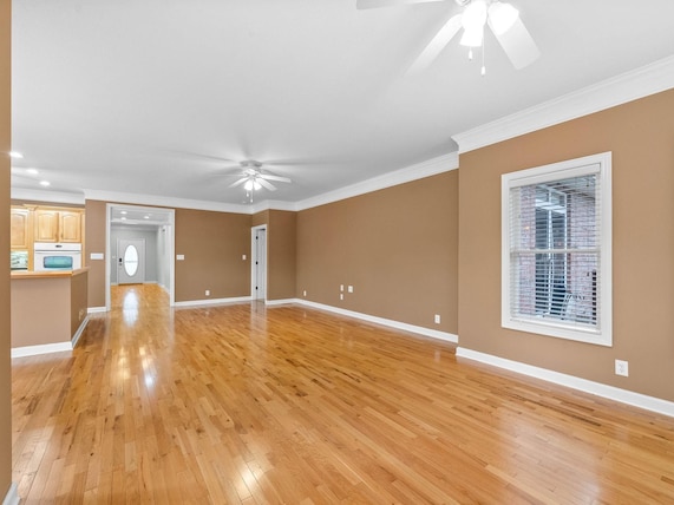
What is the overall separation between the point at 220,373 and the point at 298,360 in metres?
0.84

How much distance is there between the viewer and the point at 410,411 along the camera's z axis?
237cm

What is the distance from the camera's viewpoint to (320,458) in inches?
72.2

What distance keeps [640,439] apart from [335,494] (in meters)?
2.01

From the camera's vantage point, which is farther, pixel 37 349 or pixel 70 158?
pixel 70 158

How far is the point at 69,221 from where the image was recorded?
7.19m

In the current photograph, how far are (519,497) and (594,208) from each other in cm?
239

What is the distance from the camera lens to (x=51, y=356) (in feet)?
12.3

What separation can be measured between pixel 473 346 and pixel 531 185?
1.83 meters

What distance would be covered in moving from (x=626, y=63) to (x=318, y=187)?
475 cm

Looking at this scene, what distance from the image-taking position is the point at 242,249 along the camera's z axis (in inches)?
326

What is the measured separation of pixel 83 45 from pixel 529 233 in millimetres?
3945

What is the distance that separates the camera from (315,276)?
23.8 ft

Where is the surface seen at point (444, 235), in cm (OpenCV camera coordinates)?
(155, -25, 439)

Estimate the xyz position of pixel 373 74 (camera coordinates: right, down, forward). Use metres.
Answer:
(0.29, -1.38, 2.40)

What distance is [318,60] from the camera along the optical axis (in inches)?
88.2

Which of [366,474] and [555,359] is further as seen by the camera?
[555,359]

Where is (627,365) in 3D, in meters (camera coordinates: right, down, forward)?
(2.34, 0.90, 2.41)

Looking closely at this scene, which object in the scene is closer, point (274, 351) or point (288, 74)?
point (288, 74)

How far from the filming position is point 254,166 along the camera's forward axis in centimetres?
476

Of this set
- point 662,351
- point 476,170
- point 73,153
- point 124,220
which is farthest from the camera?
point 124,220

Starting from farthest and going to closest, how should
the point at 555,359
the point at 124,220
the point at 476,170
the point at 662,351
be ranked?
the point at 124,220 > the point at 476,170 > the point at 555,359 > the point at 662,351

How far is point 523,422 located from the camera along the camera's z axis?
2.17 metres
